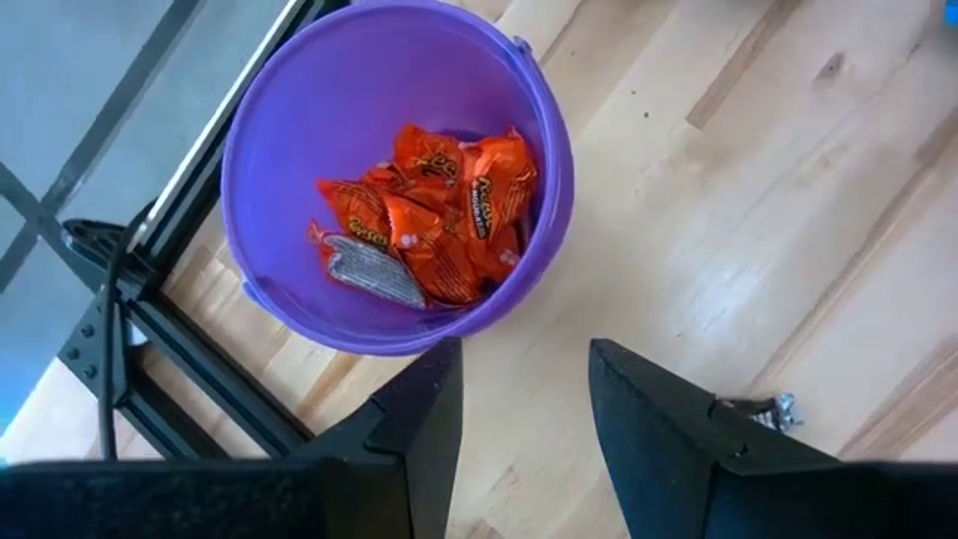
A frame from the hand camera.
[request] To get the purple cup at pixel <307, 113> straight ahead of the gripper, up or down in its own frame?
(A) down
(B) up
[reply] (B) up
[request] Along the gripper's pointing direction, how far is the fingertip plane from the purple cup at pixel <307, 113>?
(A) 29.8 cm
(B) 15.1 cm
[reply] (B) 15.1 cm
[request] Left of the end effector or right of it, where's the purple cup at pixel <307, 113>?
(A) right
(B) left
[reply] (B) left
